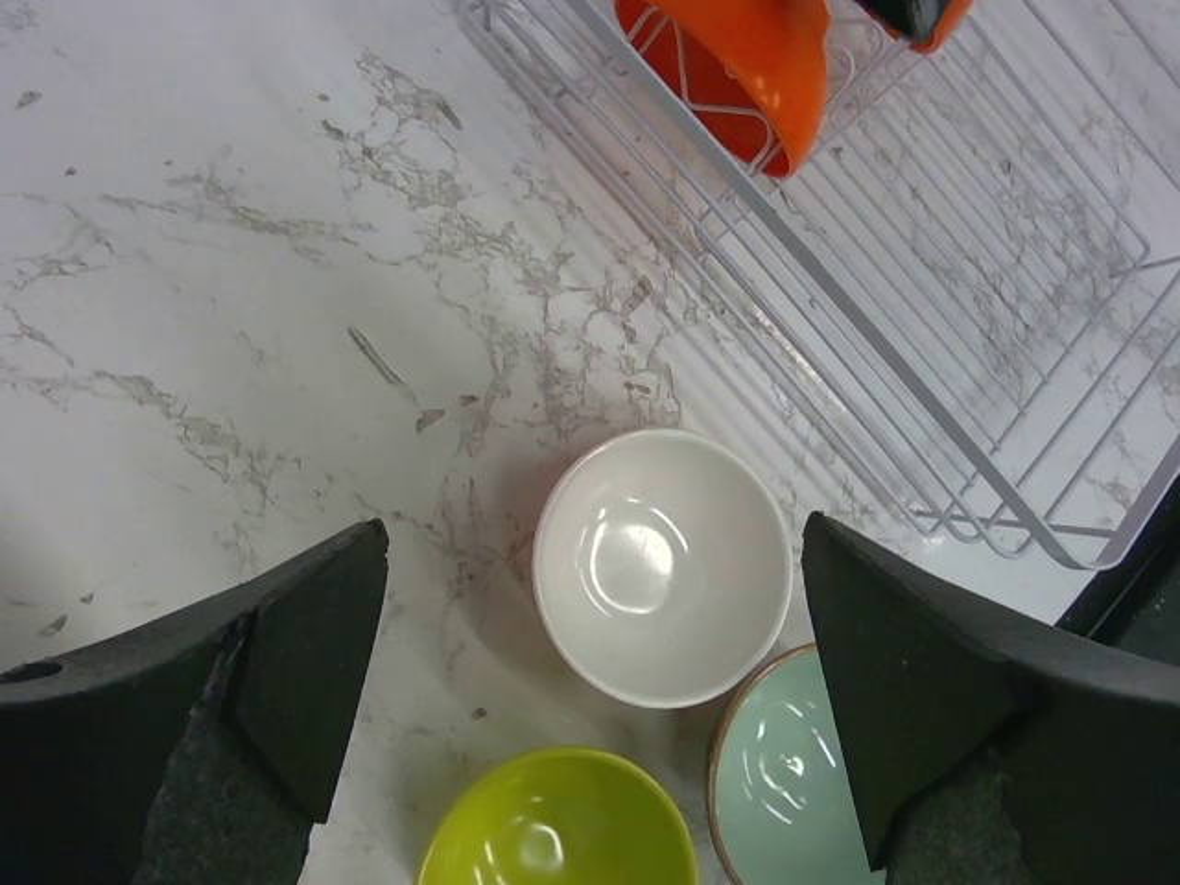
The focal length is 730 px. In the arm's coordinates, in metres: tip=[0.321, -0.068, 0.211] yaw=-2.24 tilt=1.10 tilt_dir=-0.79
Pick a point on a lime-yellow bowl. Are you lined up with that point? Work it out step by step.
Lime-yellow bowl: at (552, 834)
Where the gripper would land if lowered vertically: (503, 569)
Gap right in the picture ≈ 0.021 m
Gap up in the picture ≈ -0.112 m
Picture right, in the arm's axes = (cos(yaw), sin(yaw)) = (cos(-2.24), sin(-2.24)) = (-0.620, -0.784)
Picture up, in the arm's axes = (-sin(yaw), cos(yaw)) = (0.784, -0.620)
Move = gap right × picture right + gap up × picture up = 0.021 × (-0.620, -0.784) + (-0.112) × (0.784, -0.620) = (-0.101, 0.053) m
Goal = tip + move = (0.321, -0.068) + (-0.101, 0.053) = (0.220, -0.015) m
Distance to move = √((-0.101)² + 0.053²) = 0.114 m
Lined up (within 0.02 m)? 0.114 ≥ 0.02, so no
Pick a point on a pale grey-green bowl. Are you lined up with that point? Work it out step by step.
Pale grey-green bowl: at (797, 782)
Where the gripper would land if lowered vertically: (503, 569)
Gap right in the picture ≈ 0.135 m
Gap up in the picture ≈ -0.098 m
Picture right, in the arm's axes = (cos(yaw), sin(yaw)) = (cos(-2.24), sin(-2.24)) = (-0.620, -0.784)
Picture up, in the arm's axes = (-sin(yaw), cos(yaw)) = (0.784, -0.620)
Move = gap right × picture right + gap up × picture up = 0.135 × (-0.620, -0.784) + (-0.098) × (0.784, -0.620) = (-0.161, -0.045) m
Goal = tip + move = (0.321, -0.068) + (-0.161, -0.045) = (0.160, -0.113) m
Distance to move = √((-0.161)² + (-0.045)²) = 0.167 m
Lined up (within 0.02 m)? 0.167 ≥ 0.02, so no
